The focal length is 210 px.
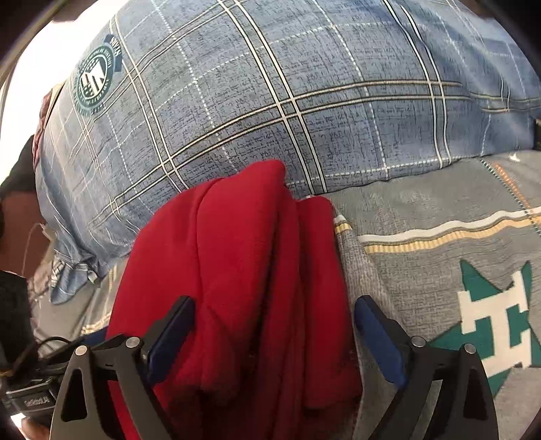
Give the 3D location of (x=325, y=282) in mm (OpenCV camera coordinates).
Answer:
(31, 25, 114)

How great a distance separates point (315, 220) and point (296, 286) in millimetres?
60

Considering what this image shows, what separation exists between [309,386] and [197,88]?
27.6cm

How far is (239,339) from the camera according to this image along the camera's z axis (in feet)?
0.283

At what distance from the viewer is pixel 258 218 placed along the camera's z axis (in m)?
0.115

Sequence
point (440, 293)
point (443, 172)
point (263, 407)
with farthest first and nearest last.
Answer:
point (443, 172) > point (440, 293) > point (263, 407)

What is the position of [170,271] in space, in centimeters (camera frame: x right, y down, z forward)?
(-7.0, 2.2, 13.2)

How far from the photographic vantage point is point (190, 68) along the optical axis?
164mm

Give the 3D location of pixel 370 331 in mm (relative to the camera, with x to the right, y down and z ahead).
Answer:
(46, 43, 82)

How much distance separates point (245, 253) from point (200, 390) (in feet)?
0.238

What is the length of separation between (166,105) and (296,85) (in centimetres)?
15.5

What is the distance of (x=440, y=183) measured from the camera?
0.145 m

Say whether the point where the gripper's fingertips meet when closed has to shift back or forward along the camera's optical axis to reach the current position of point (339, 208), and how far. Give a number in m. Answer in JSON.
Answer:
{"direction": "forward", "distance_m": 0.057}

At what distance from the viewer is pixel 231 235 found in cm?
11.9

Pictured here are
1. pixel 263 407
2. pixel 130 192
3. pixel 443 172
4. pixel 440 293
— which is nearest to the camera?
pixel 263 407

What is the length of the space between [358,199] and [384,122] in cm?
8.5

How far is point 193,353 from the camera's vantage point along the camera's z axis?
8.4 centimetres

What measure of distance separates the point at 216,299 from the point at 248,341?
2.6cm

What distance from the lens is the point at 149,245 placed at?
0.164m

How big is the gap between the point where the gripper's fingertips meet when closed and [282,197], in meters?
0.064

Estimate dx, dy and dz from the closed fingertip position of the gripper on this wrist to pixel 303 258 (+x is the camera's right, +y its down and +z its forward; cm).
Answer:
(1.9, -2.5, 0.0)

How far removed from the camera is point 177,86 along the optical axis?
0.583 feet

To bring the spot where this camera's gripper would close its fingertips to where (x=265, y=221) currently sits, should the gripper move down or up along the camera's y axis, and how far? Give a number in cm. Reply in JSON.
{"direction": "up", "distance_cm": 4.6}

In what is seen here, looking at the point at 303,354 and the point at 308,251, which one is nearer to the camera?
the point at 303,354

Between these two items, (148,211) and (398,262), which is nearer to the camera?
(398,262)

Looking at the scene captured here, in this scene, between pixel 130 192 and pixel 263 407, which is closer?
pixel 263 407

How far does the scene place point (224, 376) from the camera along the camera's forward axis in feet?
0.243
